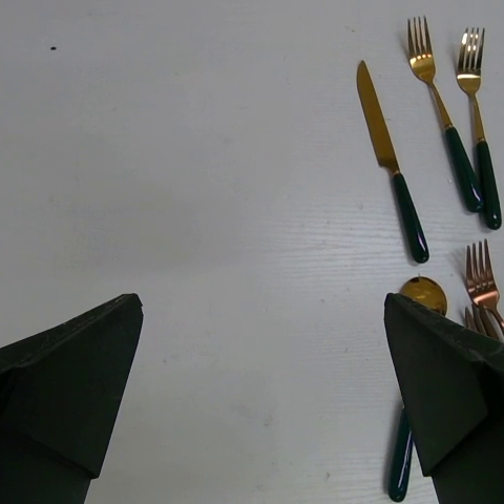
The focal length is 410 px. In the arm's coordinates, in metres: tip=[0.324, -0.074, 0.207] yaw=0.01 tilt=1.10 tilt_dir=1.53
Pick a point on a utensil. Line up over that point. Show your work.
Utensil: at (421, 58)
Where the gripper would land: (247, 325)
Gap right in the picture ~ 0.163 m
Gap up in the picture ~ 0.249 m
Picture right, in the arm's axes = (cos(yaw), sin(yaw)) = (cos(0.01), sin(0.01)) = (1.000, 0.010)
Picture up, in the arm's axes = (-sin(yaw), cos(yaw)) = (-0.010, 1.000)
Move = gap right * picture right + gap up * picture up = 0.163 * (1.000, 0.010) + 0.249 * (-0.010, 1.000) = (0.161, 0.251) m
Target = tip + move = (0.324, -0.074) + (0.161, 0.251) = (0.485, 0.177) m
Distance to move = sqrt(0.161**2 + 0.251**2) = 0.298 m
Lined up already (within 0.02 m)? 0.298 >= 0.02, so no
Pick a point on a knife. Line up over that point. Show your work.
Knife: at (381, 141)
Where the gripper would land: (247, 325)
Gap right in the picture ~ 0.120 m
Gap up in the picture ~ 0.165 m
Picture right, in the arm's axes = (cos(yaw), sin(yaw)) = (cos(0.01), sin(0.01)) = (1.000, 0.010)
Picture up, in the arm's axes = (-sin(yaw), cos(yaw)) = (-0.010, 1.000)
Move = gap right * picture right + gap up * picture up = 0.120 * (1.000, 0.010) + 0.165 * (-0.010, 1.000) = (0.118, 0.166) m
Target = tip + move = (0.324, -0.074) + (0.118, 0.166) = (0.442, 0.092) m
Distance to move = sqrt(0.118**2 + 0.166**2) = 0.204 m
Lined up already (within 0.02 m)? 0.204 >= 0.02, so no
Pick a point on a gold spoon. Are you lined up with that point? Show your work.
Gold spoon: at (421, 289)
Where the gripper would land: (247, 325)
Gap right in the picture ~ 0.149 m
Gap up in the picture ~ 0.031 m
Picture right, in the arm's axes = (cos(yaw), sin(yaw)) = (cos(0.01), sin(0.01)) = (1.000, 0.010)
Picture up, in the arm's axes = (-sin(yaw), cos(yaw)) = (-0.010, 1.000)
Move = gap right * picture right + gap up * picture up = 0.149 * (1.000, 0.010) + 0.031 * (-0.010, 1.000) = (0.149, 0.032) m
Target = tip + move = (0.324, -0.074) + (0.149, 0.032) = (0.473, -0.042) m
Distance to move = sqrt(0.149**2 + 0.032**2) = 0.152 m
Lined up (within 0.02 m)? 0.152 >= 0.02, so no
